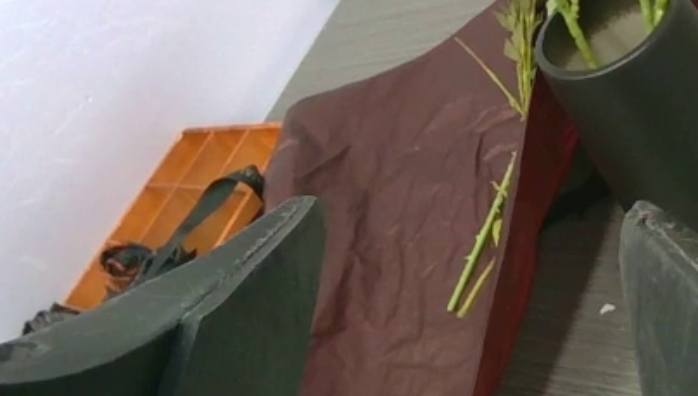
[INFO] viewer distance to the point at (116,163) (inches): 39.0
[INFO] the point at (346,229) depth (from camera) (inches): 27.0
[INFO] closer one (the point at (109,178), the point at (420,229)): point at (420,229)
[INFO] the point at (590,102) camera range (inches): 12.2
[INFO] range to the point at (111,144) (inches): 38.8
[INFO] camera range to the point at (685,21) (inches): 11.4
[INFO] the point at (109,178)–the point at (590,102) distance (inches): 30.8
